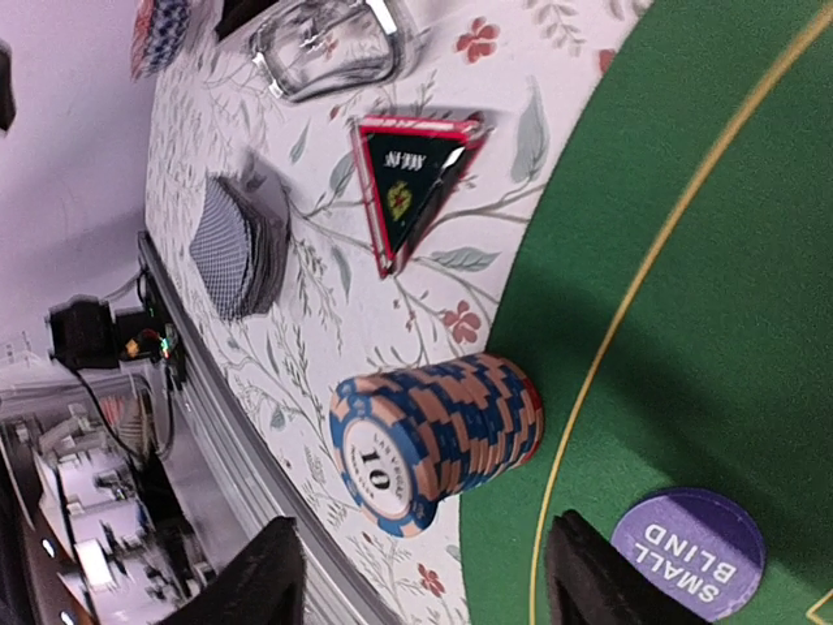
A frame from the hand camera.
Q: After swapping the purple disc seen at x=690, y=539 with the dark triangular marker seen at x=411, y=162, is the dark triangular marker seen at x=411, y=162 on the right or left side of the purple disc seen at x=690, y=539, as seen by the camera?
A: Right.
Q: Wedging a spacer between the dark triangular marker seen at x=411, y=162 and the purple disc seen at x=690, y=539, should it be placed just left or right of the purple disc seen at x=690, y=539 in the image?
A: Left.
